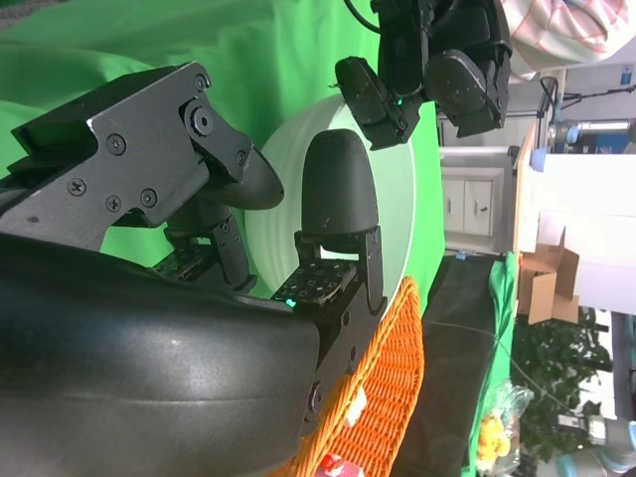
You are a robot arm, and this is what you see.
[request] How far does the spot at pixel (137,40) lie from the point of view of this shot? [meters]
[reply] 0.221 meters.
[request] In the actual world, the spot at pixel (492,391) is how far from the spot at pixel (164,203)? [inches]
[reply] 46.2 inches.
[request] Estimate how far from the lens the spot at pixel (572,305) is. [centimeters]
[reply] 242.4 centimeters.
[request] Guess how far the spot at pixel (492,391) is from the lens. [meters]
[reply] 1.063 meters.
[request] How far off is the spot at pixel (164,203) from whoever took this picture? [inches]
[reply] 4.2 inches.
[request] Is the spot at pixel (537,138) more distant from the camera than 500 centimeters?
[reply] No.
